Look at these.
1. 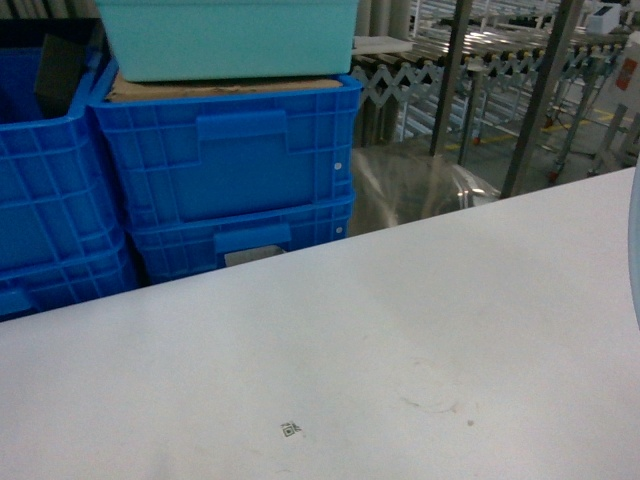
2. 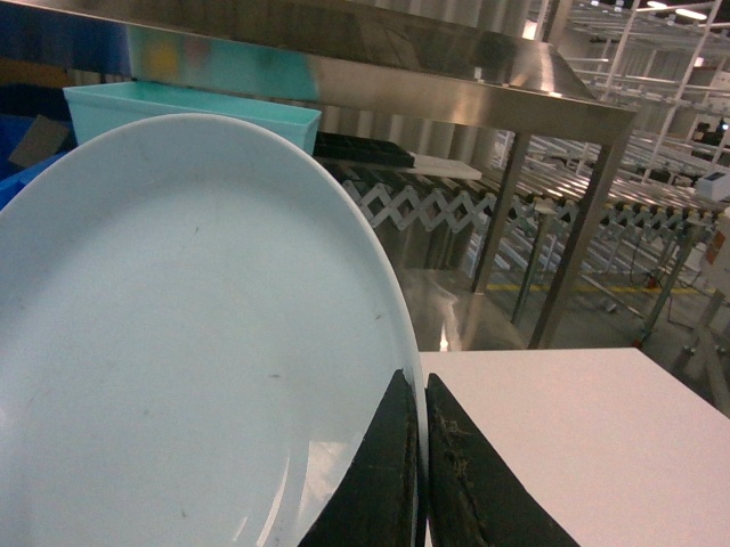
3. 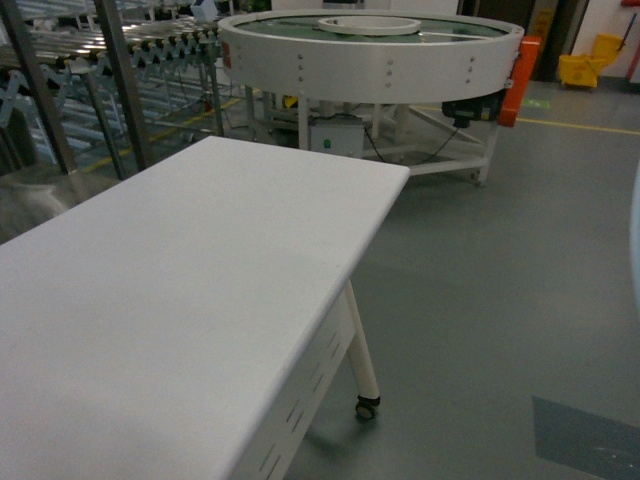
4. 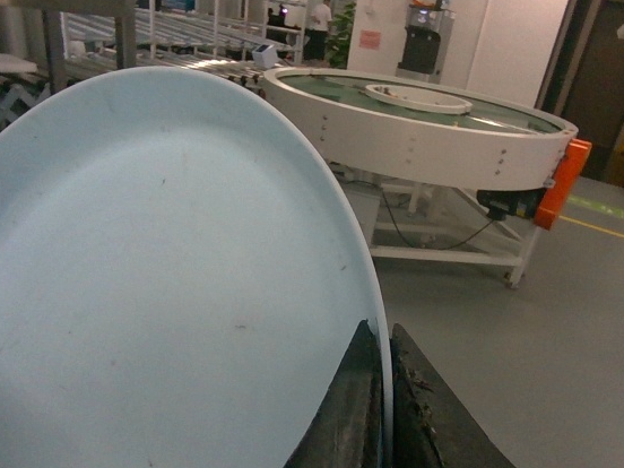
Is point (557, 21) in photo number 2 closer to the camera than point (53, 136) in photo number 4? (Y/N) N
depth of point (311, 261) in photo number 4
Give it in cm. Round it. About 11cm
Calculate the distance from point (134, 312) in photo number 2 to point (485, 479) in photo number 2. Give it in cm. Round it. About 12cm
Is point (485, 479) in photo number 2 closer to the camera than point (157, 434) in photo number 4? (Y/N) Y
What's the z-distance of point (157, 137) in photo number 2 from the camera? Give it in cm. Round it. About 14cm
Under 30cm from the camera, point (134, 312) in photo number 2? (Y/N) Y
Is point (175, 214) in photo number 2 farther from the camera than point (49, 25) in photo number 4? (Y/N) N
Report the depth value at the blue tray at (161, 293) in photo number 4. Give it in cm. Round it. About 13cm
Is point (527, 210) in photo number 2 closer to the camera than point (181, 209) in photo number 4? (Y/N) N
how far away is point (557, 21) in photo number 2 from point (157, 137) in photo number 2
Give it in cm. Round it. About 142cm
